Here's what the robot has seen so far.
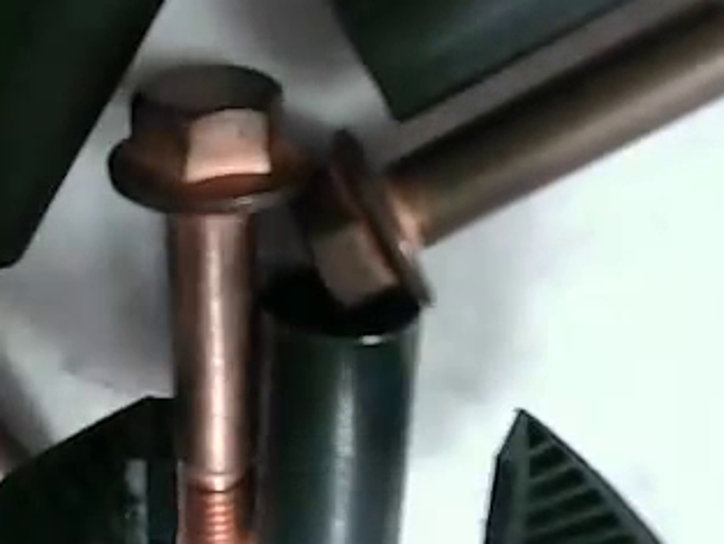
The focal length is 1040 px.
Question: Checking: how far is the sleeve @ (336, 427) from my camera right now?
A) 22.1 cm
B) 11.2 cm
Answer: B

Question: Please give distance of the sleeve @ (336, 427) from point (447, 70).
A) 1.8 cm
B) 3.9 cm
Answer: B

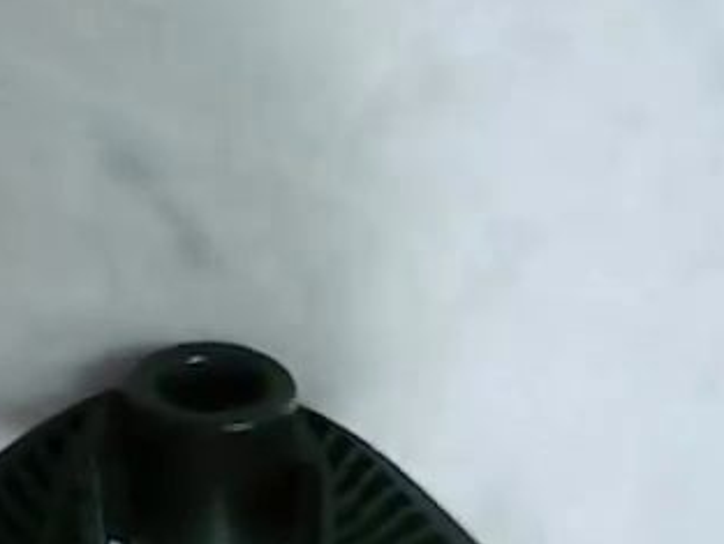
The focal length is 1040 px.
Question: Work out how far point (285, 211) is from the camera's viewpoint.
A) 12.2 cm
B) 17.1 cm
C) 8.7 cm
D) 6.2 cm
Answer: A

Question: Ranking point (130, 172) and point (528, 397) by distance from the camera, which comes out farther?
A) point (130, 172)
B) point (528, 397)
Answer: B

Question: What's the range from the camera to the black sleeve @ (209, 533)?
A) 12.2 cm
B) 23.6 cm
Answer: A

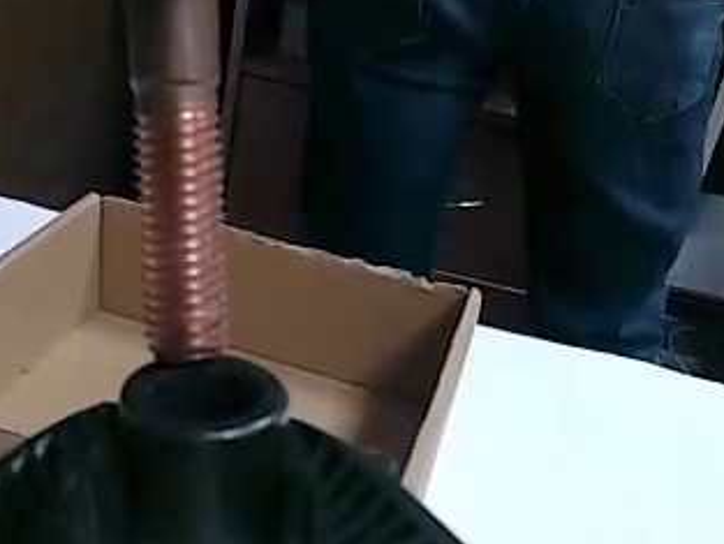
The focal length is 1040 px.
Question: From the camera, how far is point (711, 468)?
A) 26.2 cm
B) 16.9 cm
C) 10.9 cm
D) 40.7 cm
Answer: D

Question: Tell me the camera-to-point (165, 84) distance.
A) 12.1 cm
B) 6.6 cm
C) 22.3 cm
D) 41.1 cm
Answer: A

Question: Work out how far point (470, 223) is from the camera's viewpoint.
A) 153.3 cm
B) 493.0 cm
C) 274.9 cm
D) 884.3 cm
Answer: A

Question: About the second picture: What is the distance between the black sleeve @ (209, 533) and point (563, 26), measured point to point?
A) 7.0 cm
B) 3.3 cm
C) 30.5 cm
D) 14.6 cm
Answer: A

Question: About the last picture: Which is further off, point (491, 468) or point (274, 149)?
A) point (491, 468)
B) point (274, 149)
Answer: B

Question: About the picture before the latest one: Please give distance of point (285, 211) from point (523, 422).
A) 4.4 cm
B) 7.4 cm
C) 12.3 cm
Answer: A

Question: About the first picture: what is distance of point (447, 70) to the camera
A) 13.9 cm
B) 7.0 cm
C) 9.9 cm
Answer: C

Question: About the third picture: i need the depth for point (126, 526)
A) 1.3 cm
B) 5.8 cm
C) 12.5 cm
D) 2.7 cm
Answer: C

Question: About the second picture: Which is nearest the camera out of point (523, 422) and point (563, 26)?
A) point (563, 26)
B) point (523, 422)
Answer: A

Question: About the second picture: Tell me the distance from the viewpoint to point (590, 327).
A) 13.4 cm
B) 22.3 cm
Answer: A

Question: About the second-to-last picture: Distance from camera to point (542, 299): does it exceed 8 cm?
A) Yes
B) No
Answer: A

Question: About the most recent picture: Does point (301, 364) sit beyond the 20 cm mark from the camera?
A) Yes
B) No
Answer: A

